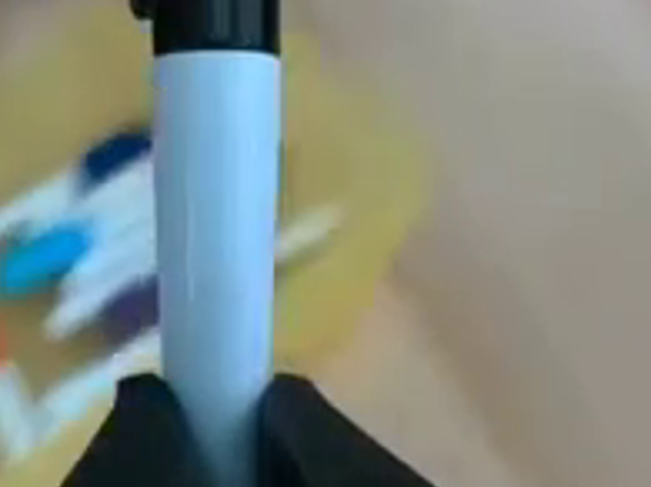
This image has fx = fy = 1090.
**Question:** distance from camera to the surface at (392, 328)?
Options: 14.7 inches | 9.1 inches | 5.6 inches
**Answer:** 14.7 inches

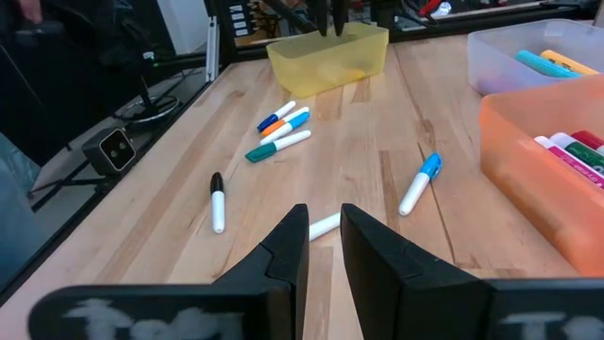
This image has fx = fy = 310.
**Question:** distance from camera to the surface at (173, 170)?
Options: 8.4 inches | 2.6 inches | 4.7 inches | 15.0 inches
**Answer:** 15.0 inches

